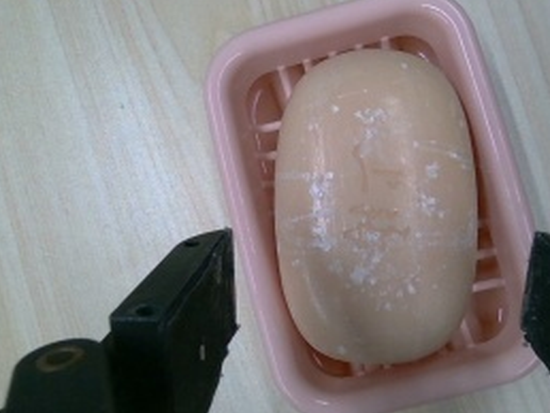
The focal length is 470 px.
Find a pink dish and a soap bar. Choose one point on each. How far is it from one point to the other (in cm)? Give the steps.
Pink dish: at (412, 20), depth ≈ 14.2 cm
Soap bar: at (376, 216), depth ≈ 12.5 cm
Difference in the image plane ≈ 6.2 cm
Depth difference = 14.2 − 12.5 = 1.7 cm
Distance = √(difference in the image plane² + depth difference²) = √(6.2² + 1.7²) = 6.4 cm
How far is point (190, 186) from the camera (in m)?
0.174
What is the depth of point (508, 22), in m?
0.171
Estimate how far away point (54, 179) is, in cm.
17.7
